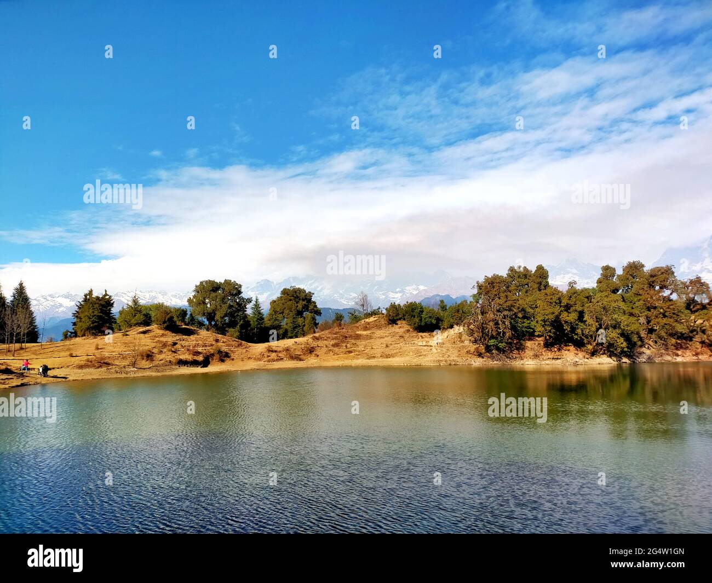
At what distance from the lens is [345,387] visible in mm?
58344

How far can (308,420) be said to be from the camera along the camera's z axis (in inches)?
1566

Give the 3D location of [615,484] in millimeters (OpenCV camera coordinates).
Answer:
(13454, 10030, 23250)

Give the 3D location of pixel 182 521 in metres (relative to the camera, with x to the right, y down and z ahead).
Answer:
(-7.79, 10.33, 20.08)

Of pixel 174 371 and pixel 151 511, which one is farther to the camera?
pixel 174 371

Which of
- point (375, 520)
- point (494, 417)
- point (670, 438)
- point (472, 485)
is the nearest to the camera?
point (375, 520)

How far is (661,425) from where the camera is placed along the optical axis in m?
35.4

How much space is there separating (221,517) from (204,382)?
1878 inches

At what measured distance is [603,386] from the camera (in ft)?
182

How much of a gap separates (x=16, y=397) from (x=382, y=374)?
47.5 meters

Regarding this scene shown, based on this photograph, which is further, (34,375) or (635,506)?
(34,375)

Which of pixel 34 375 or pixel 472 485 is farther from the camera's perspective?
pixel 34 375

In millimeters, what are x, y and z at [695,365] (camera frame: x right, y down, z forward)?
(57442, 12610, 75875)

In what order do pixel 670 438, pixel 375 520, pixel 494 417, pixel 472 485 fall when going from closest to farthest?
pixel 375 520, pixel 472 485, pixel 670 438, pixel 494 417

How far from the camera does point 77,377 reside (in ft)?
224

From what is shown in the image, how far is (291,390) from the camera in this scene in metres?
56.9

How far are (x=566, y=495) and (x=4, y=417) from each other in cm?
4884

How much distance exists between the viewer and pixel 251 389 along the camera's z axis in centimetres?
5819

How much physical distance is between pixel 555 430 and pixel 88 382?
6258 cm

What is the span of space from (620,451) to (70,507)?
31.6 m

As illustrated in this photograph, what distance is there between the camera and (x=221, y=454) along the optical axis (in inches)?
1182

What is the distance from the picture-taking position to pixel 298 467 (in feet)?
88.4

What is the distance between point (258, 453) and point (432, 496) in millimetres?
13068
